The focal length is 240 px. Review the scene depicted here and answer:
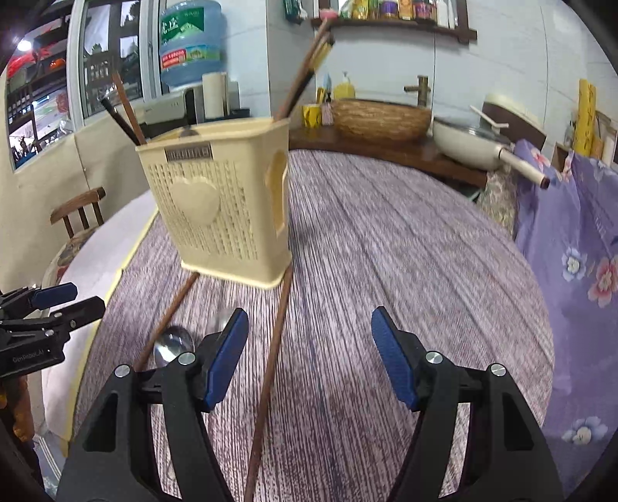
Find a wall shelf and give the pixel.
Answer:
(398, 23)

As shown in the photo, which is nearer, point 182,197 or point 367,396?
point 367,396

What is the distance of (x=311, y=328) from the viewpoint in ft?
0.659

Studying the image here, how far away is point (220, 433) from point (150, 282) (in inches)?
7.80

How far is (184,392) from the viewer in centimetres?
5.6

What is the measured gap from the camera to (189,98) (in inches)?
24.12

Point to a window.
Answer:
(112, 58)

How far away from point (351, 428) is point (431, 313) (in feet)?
0.437

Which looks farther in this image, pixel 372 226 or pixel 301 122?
pixel 301 122

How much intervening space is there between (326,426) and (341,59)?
4.233 ft

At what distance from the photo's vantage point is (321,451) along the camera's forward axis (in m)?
0.118

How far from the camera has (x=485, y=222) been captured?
335 millimetres

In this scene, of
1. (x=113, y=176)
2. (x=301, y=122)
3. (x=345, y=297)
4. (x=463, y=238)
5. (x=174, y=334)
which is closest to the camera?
(x=174, y=334)

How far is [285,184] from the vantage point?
8.43 inches

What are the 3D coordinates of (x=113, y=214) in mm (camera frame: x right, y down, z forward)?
(-831, -152, 750)

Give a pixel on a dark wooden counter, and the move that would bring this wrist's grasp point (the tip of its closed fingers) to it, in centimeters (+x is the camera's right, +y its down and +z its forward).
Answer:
(386,154), offset (23.4, -32.7, 52.7)

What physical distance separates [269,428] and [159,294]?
188 millimetres

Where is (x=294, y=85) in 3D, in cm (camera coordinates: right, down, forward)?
(-1.3, -14.0, 16.8)

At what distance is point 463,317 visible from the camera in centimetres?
19.7

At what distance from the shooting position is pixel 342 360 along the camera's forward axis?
0.577 ft
